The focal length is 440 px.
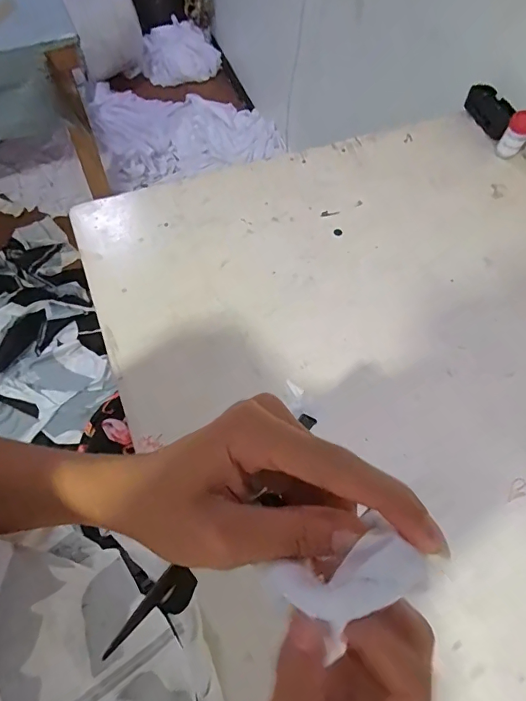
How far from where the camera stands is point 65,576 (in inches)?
11.32

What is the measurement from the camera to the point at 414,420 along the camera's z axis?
1.928 feet

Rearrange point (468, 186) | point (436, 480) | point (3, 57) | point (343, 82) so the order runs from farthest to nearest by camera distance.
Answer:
point (343, 82) > point (3, 57) > point (468, 186) > point (436, 480)

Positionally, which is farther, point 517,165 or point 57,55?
point 57,55

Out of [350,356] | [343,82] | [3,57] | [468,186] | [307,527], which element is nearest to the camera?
[307,527]

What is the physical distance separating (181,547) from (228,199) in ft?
2.094

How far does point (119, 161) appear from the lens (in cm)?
176.6

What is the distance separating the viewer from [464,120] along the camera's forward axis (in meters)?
0.877

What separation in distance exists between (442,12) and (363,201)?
1.346m

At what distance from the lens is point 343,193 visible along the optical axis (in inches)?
30.18

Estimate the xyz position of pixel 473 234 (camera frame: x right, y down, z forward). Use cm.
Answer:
(35.6, -19.6, 75.8)

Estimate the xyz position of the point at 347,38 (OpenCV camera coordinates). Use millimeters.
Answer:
(286, -1059, 1510)

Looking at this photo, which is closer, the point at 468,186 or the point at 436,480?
the point at 436,480

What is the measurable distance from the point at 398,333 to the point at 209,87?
2.288m

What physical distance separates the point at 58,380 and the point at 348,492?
1388 mm

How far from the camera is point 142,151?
1785 millimetres

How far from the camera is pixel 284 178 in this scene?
76.0 centimetres

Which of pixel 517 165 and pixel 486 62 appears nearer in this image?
pixel 517 165

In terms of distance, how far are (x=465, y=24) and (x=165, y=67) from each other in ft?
4.954

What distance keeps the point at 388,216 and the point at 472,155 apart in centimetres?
25.3

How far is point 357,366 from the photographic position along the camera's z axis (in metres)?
0.616

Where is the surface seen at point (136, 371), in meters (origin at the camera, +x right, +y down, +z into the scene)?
(-0.170, 0.029, 0.590)

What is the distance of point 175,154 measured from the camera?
197.1cm
